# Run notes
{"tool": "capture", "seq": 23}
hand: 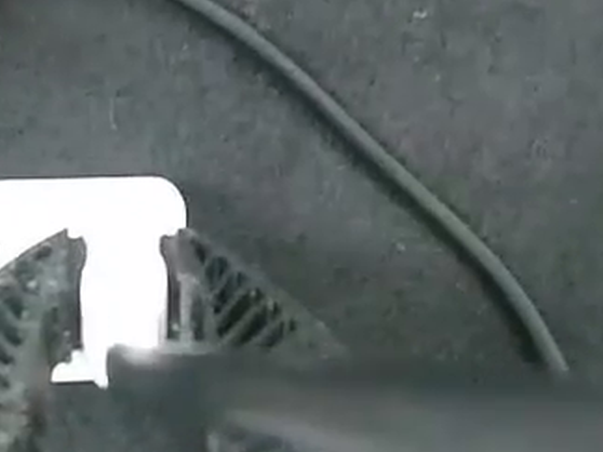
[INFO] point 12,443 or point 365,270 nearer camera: point 12,443
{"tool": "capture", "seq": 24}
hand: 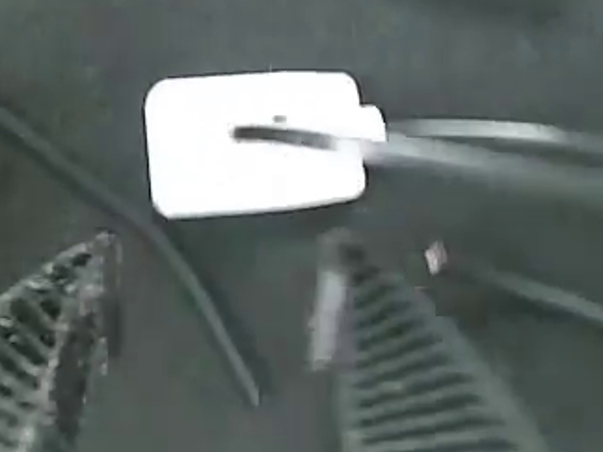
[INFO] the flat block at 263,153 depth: 19 centimeters
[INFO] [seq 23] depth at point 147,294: 12 centimeters
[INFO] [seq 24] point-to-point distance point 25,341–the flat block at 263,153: 10 centimeters
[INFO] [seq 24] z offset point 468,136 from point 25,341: 12 centimeters
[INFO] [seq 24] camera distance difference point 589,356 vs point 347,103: 4 centimeters
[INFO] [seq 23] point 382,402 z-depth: 10 centimeters
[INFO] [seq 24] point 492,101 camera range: 22 centimeters
